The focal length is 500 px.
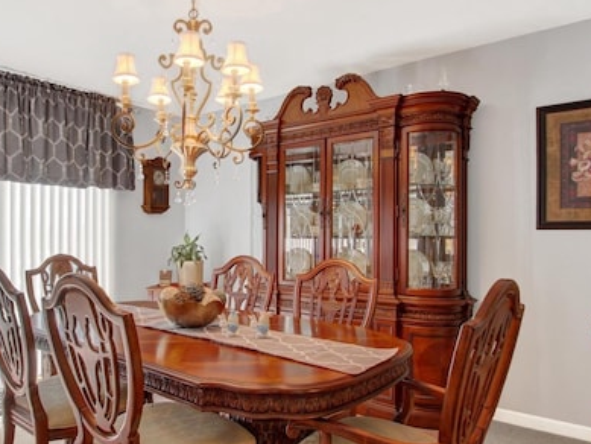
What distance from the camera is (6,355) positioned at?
1.98 m

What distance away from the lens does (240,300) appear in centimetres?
303

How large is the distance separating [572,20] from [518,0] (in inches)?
20.7

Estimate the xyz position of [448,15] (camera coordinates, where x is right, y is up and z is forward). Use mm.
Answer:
(837, 1149, 3028)

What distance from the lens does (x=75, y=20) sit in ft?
9.03

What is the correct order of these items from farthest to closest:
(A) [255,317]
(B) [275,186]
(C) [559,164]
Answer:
(B) [275,186], (C) [559,164], (A) [255,317]

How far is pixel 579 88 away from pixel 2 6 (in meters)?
3.29

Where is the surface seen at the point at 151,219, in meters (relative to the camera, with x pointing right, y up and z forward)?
(-1.41, 0.02, 4.77)

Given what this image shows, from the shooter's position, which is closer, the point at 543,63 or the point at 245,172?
the point at 543,63

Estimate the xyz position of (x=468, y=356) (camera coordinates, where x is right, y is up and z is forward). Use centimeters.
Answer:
(42, -34, 133)

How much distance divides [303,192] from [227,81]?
5.66 feet

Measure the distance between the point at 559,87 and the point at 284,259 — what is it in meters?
2.06

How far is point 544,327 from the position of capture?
3.33 m

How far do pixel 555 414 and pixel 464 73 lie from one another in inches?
87.2

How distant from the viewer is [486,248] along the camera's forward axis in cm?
350

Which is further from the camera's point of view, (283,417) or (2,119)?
(2,119)

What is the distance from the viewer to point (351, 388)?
1.58 meters

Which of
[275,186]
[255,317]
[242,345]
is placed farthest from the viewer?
[275,186]

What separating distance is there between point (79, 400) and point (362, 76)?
124 inches

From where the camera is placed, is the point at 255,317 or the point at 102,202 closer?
the point at 255,317

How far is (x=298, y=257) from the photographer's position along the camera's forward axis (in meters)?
3.90

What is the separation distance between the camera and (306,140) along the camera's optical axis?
3.86 metres

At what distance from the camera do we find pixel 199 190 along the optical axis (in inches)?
198
